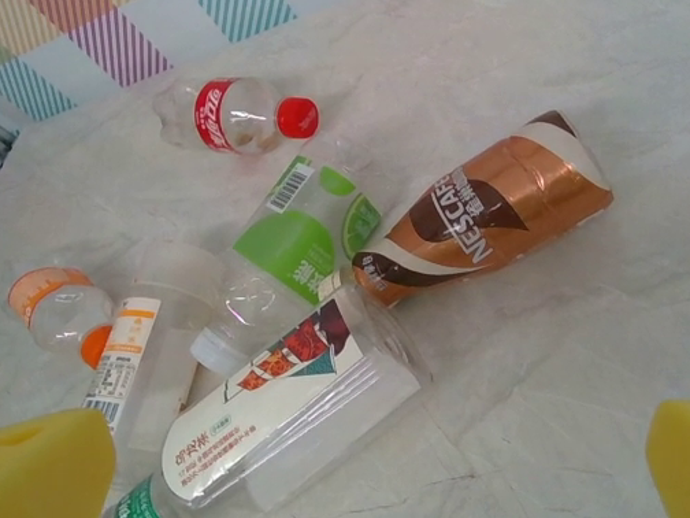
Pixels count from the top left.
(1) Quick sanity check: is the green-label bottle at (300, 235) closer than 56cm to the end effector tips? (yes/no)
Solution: yes
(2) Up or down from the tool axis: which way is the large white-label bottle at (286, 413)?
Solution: down
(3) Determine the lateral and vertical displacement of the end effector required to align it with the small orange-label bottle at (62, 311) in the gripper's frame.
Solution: left: 22.3cm, then down: 15.0cm
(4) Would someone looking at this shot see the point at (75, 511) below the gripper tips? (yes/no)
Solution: yes
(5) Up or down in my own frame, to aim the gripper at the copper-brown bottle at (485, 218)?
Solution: down
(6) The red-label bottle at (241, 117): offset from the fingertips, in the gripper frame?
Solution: left: 10.0cm, then down: 3.2cm, then forward: 33.8cm
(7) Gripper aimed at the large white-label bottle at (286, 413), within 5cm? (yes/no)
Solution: no
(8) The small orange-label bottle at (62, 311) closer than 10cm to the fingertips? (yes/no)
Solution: no
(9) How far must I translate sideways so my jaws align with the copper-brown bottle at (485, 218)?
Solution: right: 5.4cm
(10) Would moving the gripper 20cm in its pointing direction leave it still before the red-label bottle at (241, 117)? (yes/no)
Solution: yes
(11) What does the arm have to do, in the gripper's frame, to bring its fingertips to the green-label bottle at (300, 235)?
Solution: left: 4.2cm, then down: 6.8cm, then forward: 21.0cm
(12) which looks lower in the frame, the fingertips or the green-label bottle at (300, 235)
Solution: the fingertips
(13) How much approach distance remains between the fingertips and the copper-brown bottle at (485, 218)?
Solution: approx. 16.9cm
